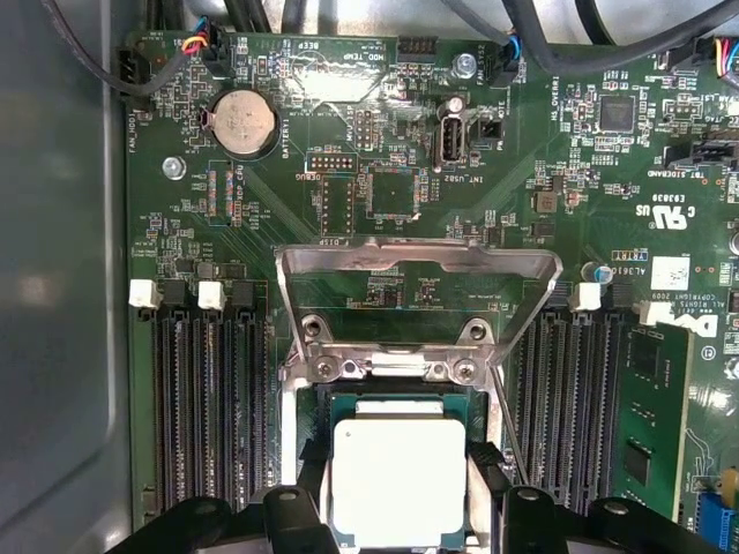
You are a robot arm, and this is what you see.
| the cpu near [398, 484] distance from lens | 5.7 in |
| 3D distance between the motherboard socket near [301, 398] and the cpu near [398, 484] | 1.7 in |
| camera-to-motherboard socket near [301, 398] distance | 6.2 in |
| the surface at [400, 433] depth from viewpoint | 5.7 in |
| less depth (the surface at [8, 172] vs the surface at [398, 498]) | The surface at [8, 172] |
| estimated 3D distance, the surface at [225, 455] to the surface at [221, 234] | 3.0 in |
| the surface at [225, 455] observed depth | 6.2 in |
